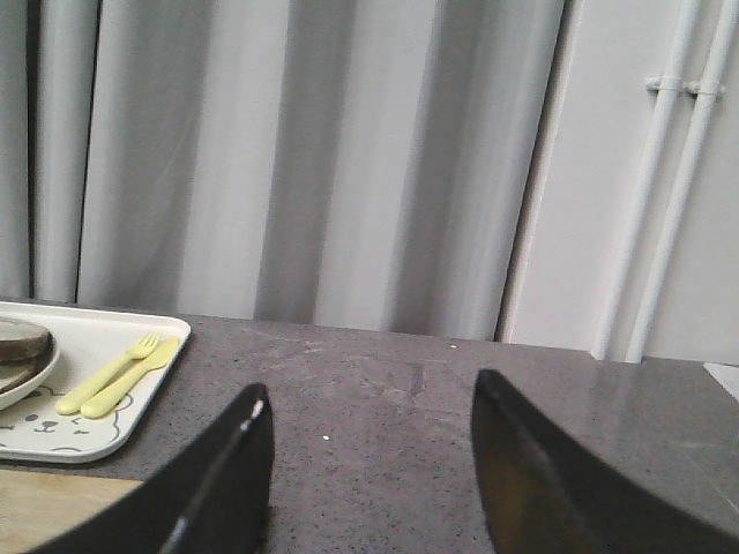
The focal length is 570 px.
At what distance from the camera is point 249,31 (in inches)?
26.23

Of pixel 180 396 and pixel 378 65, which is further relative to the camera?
pixel 378 65

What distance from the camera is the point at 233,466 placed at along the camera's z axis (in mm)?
81

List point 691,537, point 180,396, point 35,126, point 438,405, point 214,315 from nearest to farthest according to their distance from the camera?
point 691,537 → point 180,396 → point 438,405 → point 35,126 → point 214,315

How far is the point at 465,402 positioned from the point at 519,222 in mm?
262

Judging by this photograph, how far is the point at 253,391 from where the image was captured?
107 millimetres

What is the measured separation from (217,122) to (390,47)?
0.231 m

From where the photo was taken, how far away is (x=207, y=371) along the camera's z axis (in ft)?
1.961

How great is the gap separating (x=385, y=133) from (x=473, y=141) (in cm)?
11.3

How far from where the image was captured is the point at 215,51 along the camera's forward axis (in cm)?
68.6

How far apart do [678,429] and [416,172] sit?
40.7 cm

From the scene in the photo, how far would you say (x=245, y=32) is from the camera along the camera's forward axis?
0.668 meters

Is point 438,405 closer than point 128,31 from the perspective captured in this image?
Yes

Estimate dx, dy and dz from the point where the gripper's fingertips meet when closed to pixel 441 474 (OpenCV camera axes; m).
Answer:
(0.060, 0.145, 0.361)

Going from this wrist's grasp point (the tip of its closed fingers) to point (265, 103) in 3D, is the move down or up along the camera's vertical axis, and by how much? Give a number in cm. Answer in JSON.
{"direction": "up", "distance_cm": 22.3}

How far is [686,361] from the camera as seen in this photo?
0.777 meters

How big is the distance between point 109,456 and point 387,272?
1.335 feet

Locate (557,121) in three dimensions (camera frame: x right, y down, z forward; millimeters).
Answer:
(229, -170, 684)

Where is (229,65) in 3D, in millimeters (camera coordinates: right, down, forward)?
(-164, -238, 685)

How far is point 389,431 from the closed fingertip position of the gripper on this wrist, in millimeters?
434

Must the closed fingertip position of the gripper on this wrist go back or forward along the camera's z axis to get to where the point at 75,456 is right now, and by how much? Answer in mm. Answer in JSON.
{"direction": "forward", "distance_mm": 310}

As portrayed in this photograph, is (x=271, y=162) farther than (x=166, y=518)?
Yes

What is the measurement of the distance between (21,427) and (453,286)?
510 mm

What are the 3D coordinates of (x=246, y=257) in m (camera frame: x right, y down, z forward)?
(-0.156, -0.008, 0.742)

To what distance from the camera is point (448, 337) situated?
0.780m

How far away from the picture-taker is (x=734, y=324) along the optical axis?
0.766 m

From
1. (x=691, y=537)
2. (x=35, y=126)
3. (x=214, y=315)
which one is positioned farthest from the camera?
(x=214, y=315)
